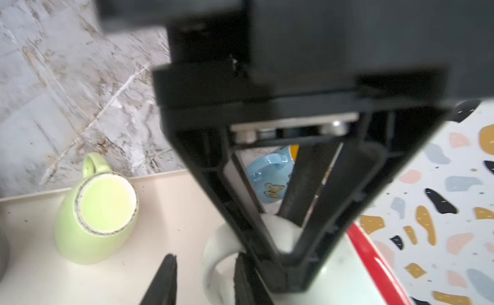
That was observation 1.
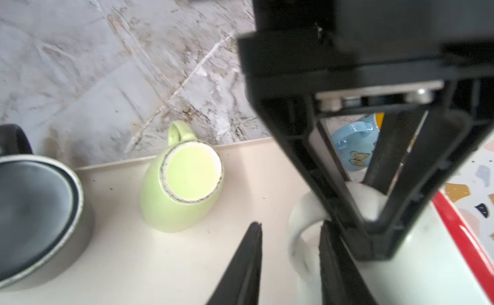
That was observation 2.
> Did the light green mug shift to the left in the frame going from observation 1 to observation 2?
no
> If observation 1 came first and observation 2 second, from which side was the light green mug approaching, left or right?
left
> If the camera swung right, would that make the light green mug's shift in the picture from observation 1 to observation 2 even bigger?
no
